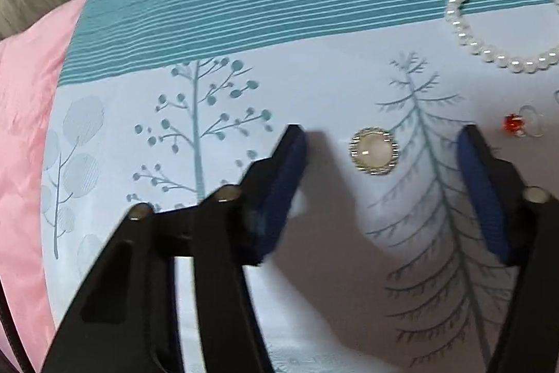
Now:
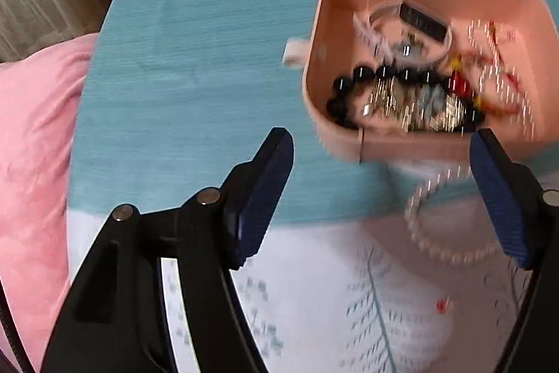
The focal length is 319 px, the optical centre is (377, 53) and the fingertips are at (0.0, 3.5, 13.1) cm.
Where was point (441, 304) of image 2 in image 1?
[510, 121]
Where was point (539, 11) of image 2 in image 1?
out of view
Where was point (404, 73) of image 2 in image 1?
out of view
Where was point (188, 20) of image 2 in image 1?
out of view
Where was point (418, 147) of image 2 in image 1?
out of view
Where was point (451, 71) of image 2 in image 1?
out of view
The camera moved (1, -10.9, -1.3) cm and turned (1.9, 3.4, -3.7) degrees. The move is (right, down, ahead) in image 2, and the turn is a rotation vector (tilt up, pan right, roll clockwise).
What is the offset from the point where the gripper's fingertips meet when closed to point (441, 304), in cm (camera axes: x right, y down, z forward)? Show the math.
Same point in image 1: (510, 121)
Lens distortion: too large to triangulate
Depth by eye ≈ 14.3 cm
Right of the camera ≈ 3.8 cm
Down from the camera ≈ 14.9 cm
From the fingertips = (right, down, depth) − fingertips = (3.8, 14.9, 14.3) − (0.0, 3.5, 13.1) = (3.8, 11.4, 1.2) cm
If I closed now, would that point be between the fingertips? no
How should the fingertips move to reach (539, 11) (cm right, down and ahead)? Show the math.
Same point in image 1: out of view, so can't triangulate
Depth by eye ≈ 23.3 cm
Right of the camera ≈ 13.1 cm
Down from the camera ≈ -3.4 cm
From the fingertips = (right, down, depth) − fingertips = (13.1, -3.4, 23.3) − (0.0, 3.5, 13.1) = (13.1, -6.9, 10.2) cm
If I closed now, would that point be between the fingertips? no
